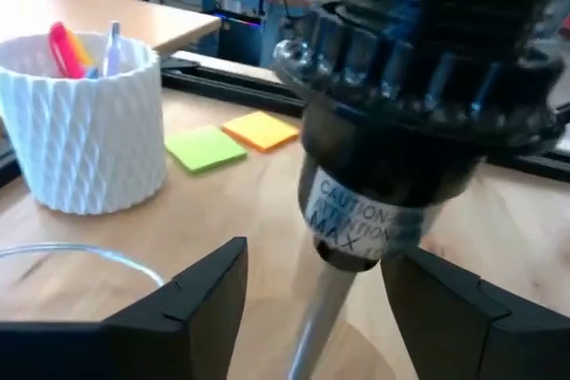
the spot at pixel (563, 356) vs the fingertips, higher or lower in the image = lower
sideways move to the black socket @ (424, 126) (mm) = 11 to the right
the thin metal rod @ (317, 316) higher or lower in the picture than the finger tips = lower
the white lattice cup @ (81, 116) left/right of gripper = left
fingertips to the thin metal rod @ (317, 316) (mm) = 21
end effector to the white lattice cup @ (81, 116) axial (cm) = 14
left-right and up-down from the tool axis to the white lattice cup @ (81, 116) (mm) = 155 to the left / 25 up
